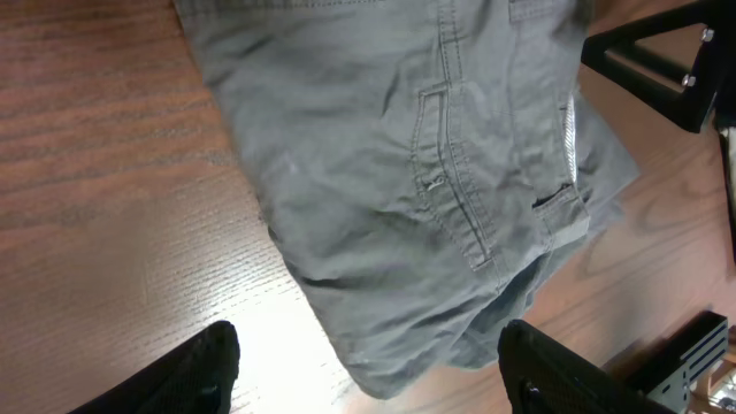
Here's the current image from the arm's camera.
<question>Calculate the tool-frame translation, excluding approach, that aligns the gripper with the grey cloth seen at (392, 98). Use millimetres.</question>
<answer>Right by 15 millimetres, up by 30 millimetres</answer>
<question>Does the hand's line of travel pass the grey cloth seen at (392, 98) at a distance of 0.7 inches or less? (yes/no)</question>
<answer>No</answer>
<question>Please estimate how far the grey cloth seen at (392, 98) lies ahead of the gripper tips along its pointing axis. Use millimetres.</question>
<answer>175 millimetres</answer>
